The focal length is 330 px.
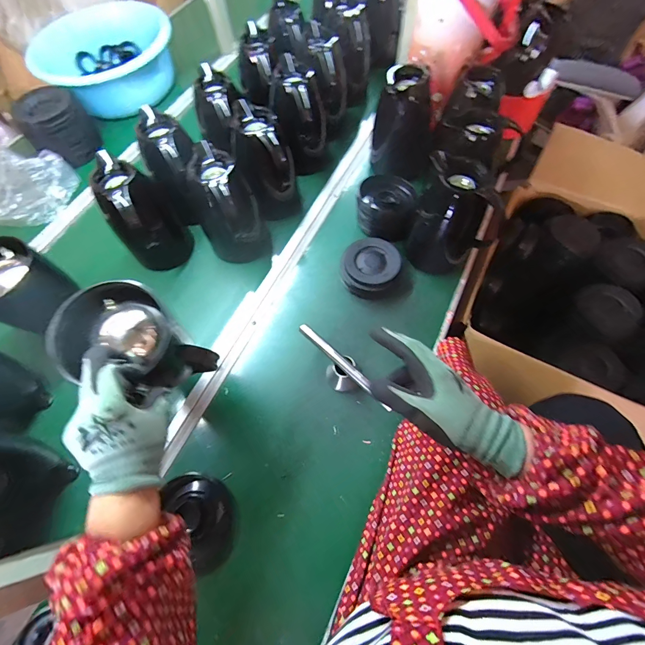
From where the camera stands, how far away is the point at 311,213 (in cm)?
77.6

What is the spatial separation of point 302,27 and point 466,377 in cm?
86.0

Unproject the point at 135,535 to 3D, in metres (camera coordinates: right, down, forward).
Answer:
(-0.168, 0.192, 0.294)

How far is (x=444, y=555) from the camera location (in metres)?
0.381

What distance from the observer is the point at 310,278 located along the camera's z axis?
2.281 feet

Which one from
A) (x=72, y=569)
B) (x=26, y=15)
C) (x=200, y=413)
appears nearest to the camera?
(x=72, y=569)

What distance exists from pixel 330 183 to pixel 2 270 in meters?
0.656

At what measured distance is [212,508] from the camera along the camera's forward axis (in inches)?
20.29

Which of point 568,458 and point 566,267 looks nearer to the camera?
point 568,458

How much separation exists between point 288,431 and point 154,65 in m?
1.052

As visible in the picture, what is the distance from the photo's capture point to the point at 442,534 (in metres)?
0.379

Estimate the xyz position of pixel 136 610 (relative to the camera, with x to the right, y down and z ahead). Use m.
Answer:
(-0.158, 0.244, 0.278)

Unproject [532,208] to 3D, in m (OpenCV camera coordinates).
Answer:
(0.493, -0.269, 0.770)

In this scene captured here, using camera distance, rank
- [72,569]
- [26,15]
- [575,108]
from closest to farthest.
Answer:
[72,569] < [575,108] < [26,15]

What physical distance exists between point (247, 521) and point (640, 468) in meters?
0.490

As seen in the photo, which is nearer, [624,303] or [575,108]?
[624,303]

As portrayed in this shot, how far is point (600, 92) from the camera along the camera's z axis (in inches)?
39.38

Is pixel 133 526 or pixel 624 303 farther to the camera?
pixel 624 303

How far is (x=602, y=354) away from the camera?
27.08 inches

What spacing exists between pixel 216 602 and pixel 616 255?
1.007 meters

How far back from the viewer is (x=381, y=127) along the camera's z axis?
0.727 m

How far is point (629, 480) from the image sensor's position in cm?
28.5

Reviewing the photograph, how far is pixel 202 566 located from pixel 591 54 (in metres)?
1.853
